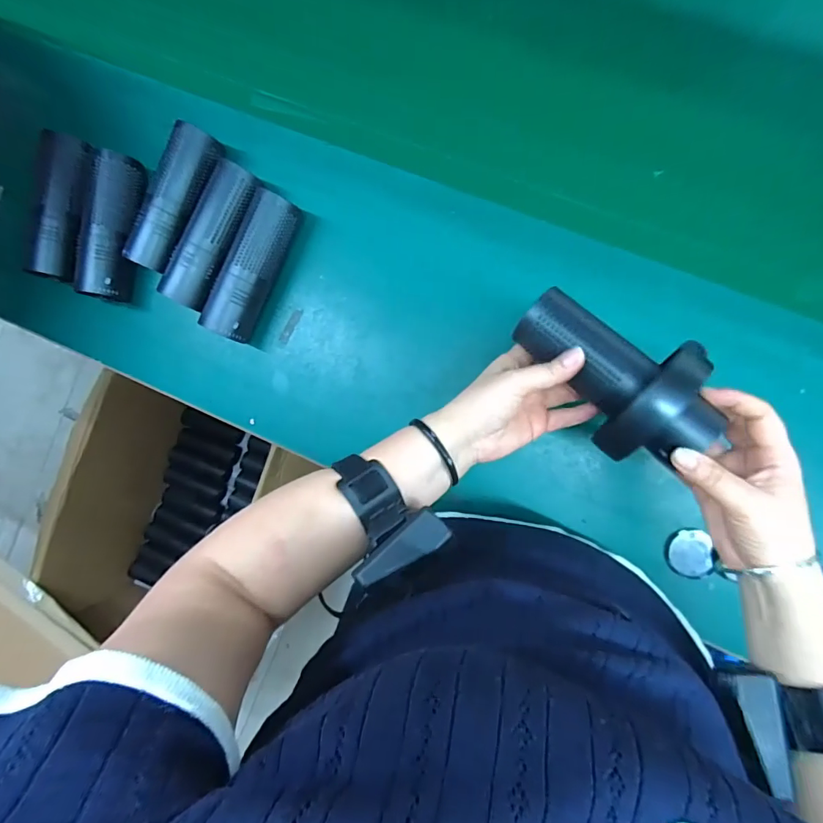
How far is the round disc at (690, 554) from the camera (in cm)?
47.7
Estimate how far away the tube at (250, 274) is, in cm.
52.6
